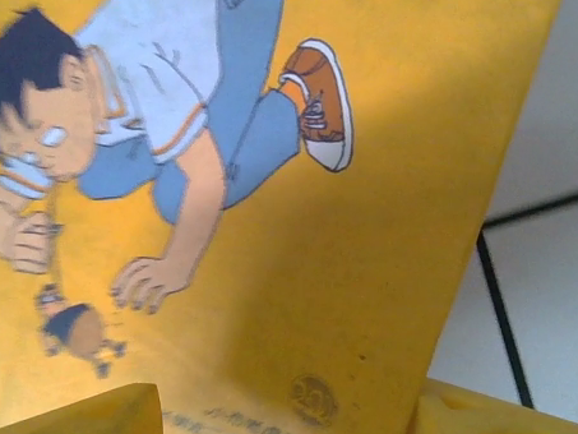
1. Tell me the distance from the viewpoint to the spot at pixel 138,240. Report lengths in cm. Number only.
10.5
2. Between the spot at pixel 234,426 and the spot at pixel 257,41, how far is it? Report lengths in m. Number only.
0.072
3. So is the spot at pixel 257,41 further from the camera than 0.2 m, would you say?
No
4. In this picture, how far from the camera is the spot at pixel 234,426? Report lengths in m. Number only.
0.096
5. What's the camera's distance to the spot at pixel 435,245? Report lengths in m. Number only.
0.077
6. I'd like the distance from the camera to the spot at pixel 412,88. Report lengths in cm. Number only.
7.7
